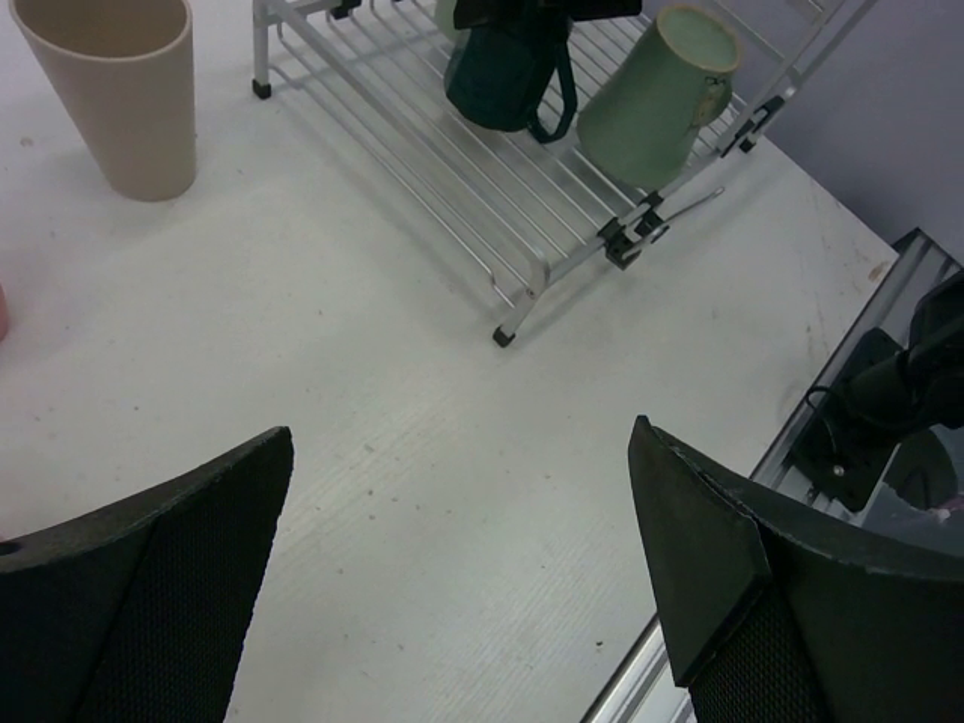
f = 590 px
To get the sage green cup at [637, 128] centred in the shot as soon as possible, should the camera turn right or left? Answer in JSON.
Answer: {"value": "right"}
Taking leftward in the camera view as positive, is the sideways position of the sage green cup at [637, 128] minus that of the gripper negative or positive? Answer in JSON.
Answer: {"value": "negative"}
